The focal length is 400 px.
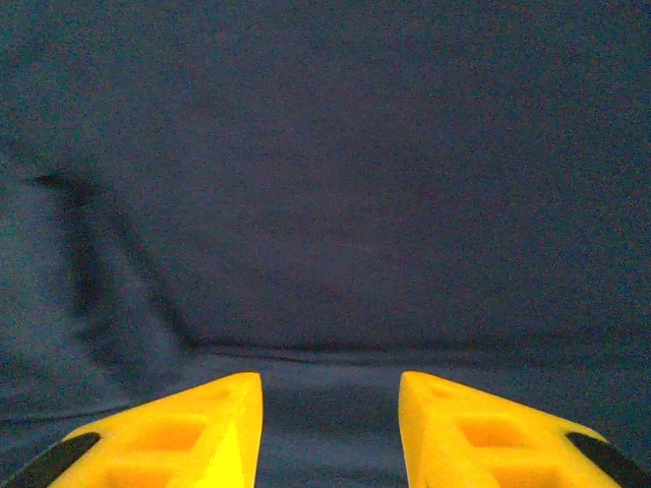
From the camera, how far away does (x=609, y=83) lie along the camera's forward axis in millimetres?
142

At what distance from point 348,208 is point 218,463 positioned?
0.13 meters

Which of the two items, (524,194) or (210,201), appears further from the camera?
(210,201)

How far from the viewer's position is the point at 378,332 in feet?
0.57

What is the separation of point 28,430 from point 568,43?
1.163 ft

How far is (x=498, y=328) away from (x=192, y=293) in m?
0.15

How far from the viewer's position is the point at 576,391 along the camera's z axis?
151mm

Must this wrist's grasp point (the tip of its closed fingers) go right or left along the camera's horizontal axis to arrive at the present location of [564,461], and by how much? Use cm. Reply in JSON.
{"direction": "right", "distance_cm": 3.3}

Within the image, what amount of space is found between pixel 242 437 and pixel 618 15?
0.18m

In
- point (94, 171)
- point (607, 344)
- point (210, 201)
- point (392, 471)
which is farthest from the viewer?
point (94, 171)

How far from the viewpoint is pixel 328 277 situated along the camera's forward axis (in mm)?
180

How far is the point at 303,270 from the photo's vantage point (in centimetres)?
18.4

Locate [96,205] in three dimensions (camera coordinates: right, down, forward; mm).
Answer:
(-130, -19, 220)

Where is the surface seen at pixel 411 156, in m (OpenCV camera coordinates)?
(0.034, -0.035, 0.165)

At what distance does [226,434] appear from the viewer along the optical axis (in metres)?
0.07

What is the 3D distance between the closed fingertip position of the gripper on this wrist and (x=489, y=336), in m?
0.09

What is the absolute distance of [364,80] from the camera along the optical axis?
0.555 ft

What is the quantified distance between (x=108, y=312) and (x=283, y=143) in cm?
13.9

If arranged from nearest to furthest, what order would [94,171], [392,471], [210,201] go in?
1. [392,471]
2. [210,201]
3. [94,171]

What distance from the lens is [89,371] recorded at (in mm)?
230

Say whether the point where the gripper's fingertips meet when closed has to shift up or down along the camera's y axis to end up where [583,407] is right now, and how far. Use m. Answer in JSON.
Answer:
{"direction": "down", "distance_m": 0.029}

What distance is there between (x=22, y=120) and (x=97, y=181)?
0.07 m

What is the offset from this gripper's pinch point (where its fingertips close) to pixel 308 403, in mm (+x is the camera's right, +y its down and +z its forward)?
(-10, 41, 94)

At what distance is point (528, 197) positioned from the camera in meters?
0.15

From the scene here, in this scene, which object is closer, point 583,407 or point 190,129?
point 583,407

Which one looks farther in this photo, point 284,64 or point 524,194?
point 284,64

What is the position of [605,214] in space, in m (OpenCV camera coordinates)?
(0.101, -0.010, 0.145)
